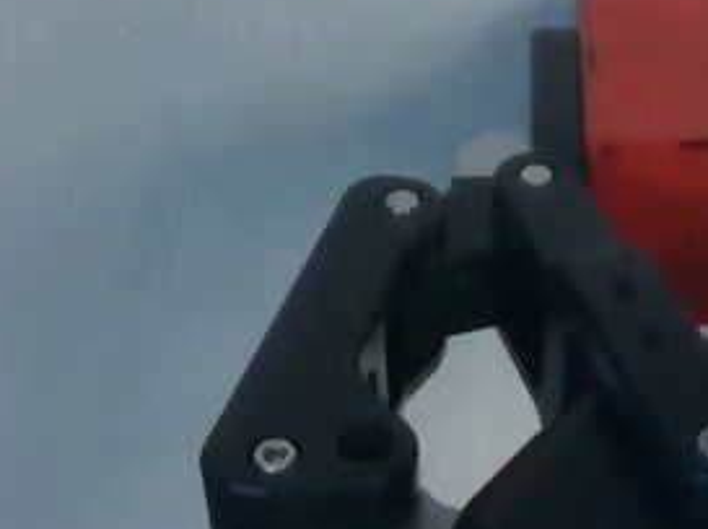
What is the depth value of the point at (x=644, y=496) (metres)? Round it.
0.14
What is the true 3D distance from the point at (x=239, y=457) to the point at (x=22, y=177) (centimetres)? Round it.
16
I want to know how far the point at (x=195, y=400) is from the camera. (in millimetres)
332
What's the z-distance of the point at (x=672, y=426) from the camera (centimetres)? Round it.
14
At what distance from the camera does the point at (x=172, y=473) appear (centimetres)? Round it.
35
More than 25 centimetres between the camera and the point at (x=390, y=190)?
no
